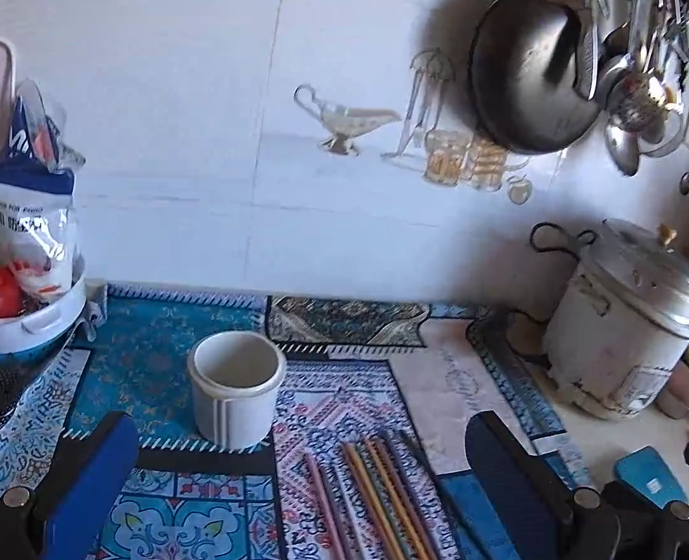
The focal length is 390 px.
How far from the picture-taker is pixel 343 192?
501 mm

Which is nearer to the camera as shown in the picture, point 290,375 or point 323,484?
point 323,484

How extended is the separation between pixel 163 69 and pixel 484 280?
55.8cm

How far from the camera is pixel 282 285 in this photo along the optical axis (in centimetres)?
55.3

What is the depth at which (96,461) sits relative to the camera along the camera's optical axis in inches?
3.08

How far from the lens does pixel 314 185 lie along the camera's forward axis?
1.605 ft

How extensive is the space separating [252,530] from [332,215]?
1.273 feet

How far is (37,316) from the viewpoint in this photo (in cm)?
31.1

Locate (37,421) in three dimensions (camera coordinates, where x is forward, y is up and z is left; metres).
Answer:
(0.306, -0.151, 0.330)

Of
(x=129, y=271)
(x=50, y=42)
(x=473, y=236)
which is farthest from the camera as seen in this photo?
(x=473, y=236)

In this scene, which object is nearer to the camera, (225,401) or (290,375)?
(225,401)

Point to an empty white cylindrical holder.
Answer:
(237, 380)

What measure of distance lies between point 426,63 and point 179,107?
0.31m

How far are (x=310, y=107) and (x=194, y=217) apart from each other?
8.01 inches

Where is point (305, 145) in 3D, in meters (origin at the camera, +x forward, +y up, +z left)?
(0.460, 0.166, 0.045)

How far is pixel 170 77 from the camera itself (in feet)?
1.25

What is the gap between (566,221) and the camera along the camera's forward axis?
0.59 m

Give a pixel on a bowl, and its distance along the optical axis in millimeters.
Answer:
(30, 321), 306 millimeters

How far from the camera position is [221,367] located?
37.5 cm
